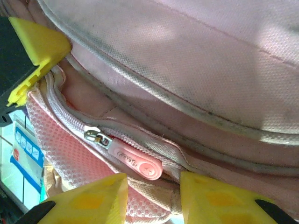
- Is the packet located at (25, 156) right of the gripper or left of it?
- left
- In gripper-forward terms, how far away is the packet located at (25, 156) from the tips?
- 174 millimetres
